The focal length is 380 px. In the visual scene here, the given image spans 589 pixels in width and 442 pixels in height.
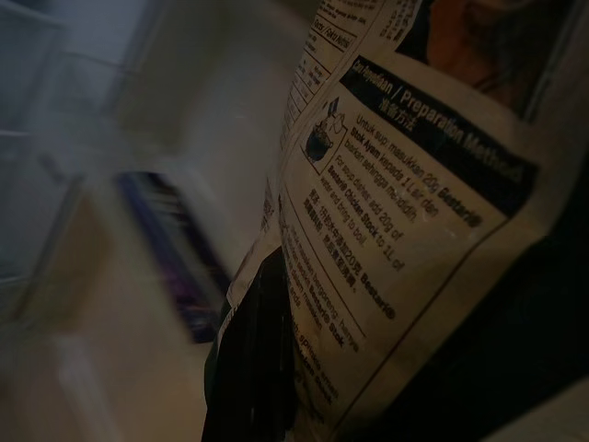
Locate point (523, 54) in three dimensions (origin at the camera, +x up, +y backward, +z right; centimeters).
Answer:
(3.0, -6.8, 4.1)

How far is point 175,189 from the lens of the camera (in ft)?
1.065

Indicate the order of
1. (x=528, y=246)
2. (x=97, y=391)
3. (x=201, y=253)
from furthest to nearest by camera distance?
(x=97, y=391)
(x=201, y=253)
(x=528, y=246)

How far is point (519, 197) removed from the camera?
63mm

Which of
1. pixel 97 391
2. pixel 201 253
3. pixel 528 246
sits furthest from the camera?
pixel 97 391

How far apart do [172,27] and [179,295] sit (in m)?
0.245

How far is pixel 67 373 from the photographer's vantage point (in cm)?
41.9

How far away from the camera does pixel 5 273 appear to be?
1.472 ft

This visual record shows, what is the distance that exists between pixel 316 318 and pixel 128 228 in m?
0.295

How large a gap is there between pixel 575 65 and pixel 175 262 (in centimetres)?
27.3

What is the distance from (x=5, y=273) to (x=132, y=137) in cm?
25.4

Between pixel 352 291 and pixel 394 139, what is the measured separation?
0.027 m

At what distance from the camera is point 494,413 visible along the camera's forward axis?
0.199 ft

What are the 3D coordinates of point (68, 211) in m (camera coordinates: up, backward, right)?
(0.008, -0.392, -0.243)

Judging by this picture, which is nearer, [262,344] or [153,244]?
[262,344]

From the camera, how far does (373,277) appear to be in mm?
62

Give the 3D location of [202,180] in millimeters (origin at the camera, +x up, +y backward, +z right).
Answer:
(34, -326, -85)

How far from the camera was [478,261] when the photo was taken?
65 mm

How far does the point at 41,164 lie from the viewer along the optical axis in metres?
0.413

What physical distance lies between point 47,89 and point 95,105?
5.5cm

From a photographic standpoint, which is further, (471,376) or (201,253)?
(201,253)

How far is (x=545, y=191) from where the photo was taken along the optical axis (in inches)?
2.37

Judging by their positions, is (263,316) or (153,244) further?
(153,244)
